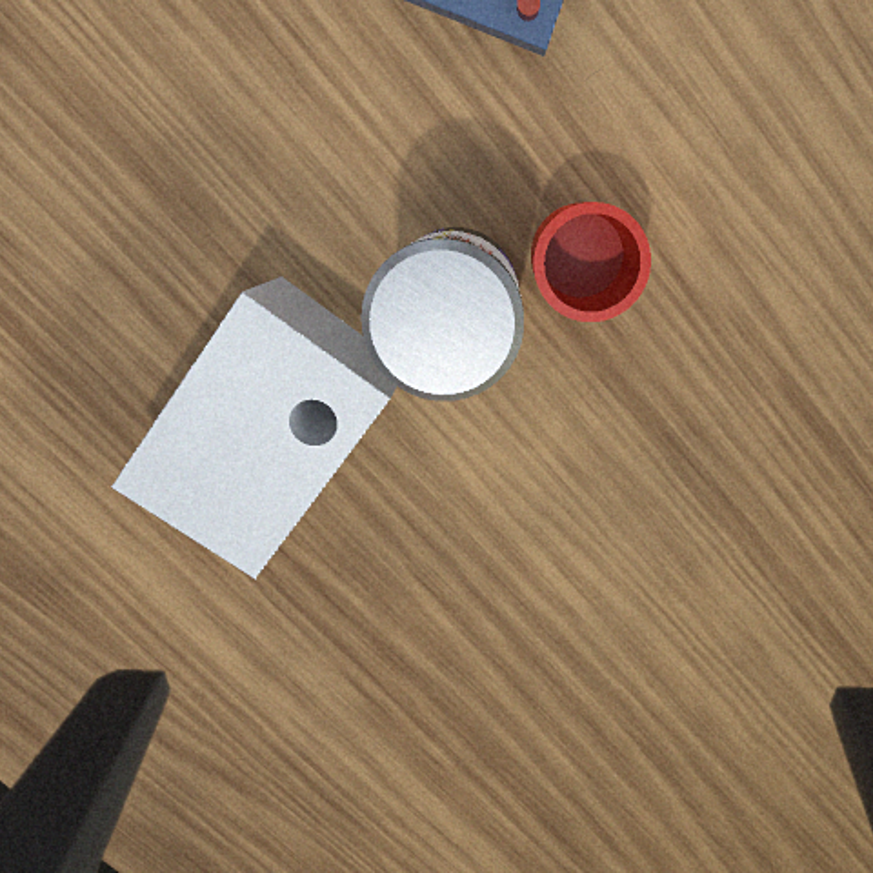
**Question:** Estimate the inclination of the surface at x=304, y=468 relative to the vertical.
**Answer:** 90 deg

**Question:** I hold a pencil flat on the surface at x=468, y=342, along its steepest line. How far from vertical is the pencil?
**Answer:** 90 deg

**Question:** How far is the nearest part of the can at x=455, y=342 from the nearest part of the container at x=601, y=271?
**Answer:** 9 mm

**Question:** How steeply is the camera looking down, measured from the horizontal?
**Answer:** 72 deg

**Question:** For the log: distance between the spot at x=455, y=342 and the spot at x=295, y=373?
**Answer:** 98 mm

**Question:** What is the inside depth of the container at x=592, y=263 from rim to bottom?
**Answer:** 52 mm

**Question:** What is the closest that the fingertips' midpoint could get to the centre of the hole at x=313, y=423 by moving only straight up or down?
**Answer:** 104 mm

